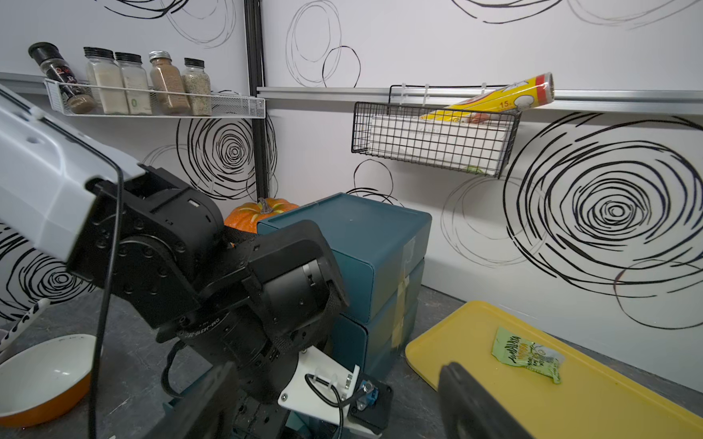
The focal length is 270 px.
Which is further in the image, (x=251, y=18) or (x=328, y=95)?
(x=251, y=18)

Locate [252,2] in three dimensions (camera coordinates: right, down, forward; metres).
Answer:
(-0.294, -0.594, 0.779)

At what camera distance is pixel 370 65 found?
672 millimetres

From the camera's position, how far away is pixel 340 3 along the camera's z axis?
2.227 ft

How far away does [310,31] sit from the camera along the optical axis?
0.744m

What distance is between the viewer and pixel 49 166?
132mm

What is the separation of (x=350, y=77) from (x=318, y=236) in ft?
2.076

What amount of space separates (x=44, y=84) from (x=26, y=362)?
1.451 feet

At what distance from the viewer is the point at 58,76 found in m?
0.441

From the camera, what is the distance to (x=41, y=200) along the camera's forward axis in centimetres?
13.4

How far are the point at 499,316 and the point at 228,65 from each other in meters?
0.935

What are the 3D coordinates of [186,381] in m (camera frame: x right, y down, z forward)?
(-0.249, 0.227, 0.386)

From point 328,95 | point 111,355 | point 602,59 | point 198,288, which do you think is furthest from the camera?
point 328,95

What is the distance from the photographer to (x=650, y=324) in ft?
1.626

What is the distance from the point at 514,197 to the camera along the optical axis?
1.873 ft

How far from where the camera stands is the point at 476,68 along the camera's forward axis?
0.551 meters

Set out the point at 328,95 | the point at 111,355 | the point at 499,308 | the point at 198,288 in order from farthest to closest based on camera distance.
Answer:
1. the point at 328,95
2. the point at 499,308
3. the point at 111,355
4. the point at 198,288

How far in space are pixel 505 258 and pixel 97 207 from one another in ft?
2.182

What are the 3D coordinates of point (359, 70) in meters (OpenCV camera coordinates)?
(0.018, -0.354, 0.692)

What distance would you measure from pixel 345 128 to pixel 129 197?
0.657 meters

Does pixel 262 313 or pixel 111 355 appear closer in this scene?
pixel 262 313

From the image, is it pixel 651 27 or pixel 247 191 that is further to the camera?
pixel 247 191

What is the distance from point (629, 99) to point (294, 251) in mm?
558
